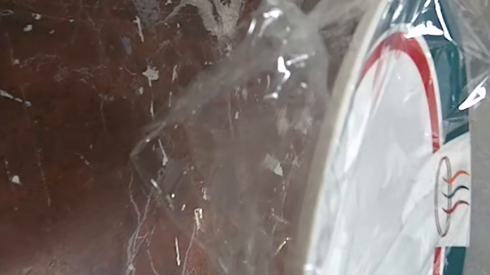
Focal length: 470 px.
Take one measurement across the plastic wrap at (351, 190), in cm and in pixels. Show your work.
Physical span ≈ 16.9 cm
Edge pixels: (136, 166), (469, 204)
Apparent span = √((469 - 136)² + (204 - 166)²) = 335 px
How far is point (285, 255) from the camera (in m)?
0.077
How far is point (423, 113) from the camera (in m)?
0.188
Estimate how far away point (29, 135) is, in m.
0.198
